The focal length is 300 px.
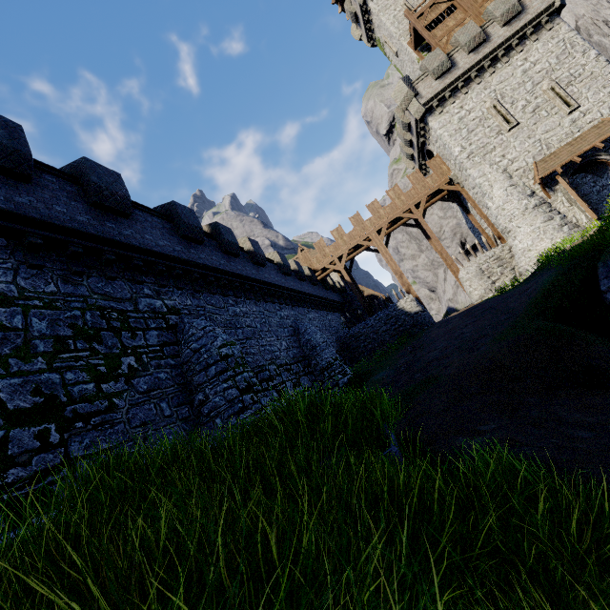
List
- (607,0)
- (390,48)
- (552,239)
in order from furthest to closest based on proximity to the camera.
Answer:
(607,0) > (390,48) > (552,239)

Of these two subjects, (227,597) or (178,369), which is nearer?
(227,597)

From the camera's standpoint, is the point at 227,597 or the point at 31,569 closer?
the point at 227,597

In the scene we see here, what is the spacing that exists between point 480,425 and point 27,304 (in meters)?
10.5

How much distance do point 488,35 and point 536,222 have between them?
14.1 meters

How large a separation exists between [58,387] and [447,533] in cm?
789

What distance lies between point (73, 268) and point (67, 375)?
317 centimetres

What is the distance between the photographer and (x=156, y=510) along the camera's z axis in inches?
111

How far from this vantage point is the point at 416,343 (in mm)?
18719

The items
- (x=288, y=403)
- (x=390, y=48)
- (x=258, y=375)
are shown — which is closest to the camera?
(x=288, y=403)

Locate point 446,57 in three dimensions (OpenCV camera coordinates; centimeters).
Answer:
(1033, -1806, 2227)

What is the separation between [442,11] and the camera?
2394cm

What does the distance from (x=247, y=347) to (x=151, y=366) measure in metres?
5.41

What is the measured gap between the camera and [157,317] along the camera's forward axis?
10453 mm

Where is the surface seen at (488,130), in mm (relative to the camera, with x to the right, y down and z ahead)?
(13122, -12508, 21812)

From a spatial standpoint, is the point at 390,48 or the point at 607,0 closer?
the point at 390,48

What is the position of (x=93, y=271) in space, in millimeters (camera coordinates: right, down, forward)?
(-6430, -1031, 9289)

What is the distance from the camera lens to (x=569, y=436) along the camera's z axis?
512 centimetres

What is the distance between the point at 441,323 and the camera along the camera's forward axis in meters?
20.4

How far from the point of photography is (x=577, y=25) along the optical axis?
1526 inches

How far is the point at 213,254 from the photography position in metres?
15.4

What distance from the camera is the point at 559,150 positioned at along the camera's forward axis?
20016 mm

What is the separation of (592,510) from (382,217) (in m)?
26.9
